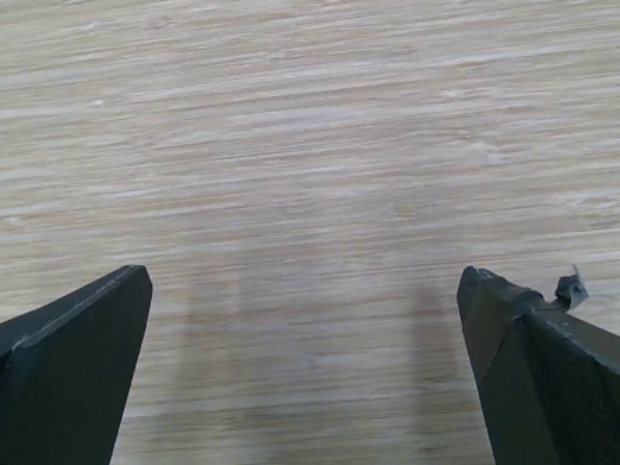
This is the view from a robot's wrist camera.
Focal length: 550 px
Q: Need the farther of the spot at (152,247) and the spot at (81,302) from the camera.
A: The spot at (152,247)
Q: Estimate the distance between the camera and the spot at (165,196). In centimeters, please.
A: 20.5 cm
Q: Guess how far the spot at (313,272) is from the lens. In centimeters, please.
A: 18.8 cm
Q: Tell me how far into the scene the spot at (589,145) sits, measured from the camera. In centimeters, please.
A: 19.4 cm
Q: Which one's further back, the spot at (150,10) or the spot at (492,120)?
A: The spot at (150,10)
